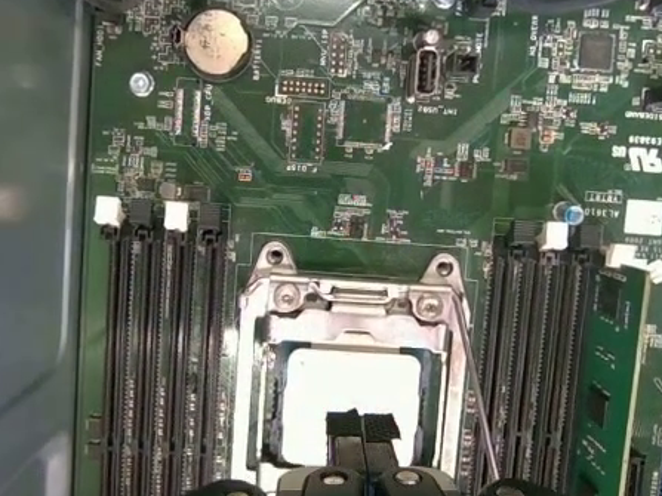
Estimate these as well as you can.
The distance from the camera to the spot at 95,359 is 19.7 cm.
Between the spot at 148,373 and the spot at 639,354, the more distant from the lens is the spot at 148,373.
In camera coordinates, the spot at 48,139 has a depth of 16.7 cm.
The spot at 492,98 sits 19.1 cm from the camera.
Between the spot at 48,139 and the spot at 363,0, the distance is 10.6 cm.
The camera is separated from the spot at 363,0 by 18.6 cm.
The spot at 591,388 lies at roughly 19.2 cm from the camera.
